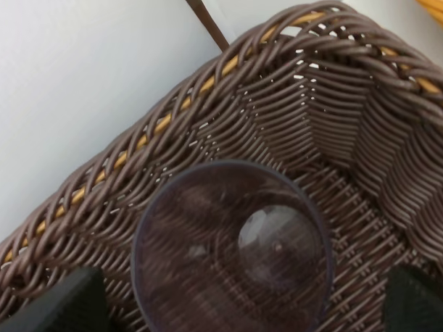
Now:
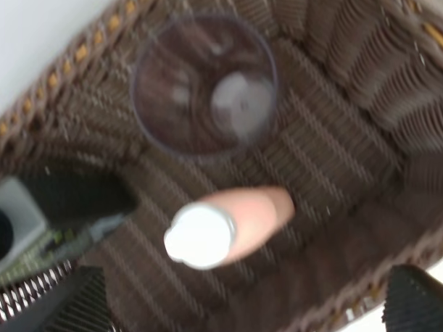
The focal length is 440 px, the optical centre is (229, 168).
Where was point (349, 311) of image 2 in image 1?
out of view
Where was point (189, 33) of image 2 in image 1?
[214, 166]
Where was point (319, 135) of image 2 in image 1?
[372, 288]
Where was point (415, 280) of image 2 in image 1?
on the gripper
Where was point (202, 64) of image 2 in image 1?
[228, 196]
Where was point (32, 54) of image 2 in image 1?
[35, 174]
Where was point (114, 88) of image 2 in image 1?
[119, 230]
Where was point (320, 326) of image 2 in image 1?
out of view
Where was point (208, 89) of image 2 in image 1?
[234, 221]
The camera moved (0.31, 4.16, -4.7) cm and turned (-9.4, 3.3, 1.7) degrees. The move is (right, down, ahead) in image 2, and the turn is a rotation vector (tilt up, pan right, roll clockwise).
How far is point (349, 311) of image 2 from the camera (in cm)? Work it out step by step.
In image 1: out of view, so can't triangulate
Depth by eye: about 19.7 cm
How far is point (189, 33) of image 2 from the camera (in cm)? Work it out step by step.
In image 1: (214, 166)
Lens distortion: small
With the camera's turn undone = (214, 166) rotated by (9.4, -3.3, -1.7) degrees = (187, 94)
Shift in y = 94 - 33 = 61 px
Pixels from centre = 94 - 168 = -74 px
Depth = (focal length * move down - pixels from centre * move ahead) / shift = (440 * 4.16 - (-74) * (-4.7)) / 61 = (1830.4 - 347.8) / 61 = 1482.6 / 61 = 24.3 cm
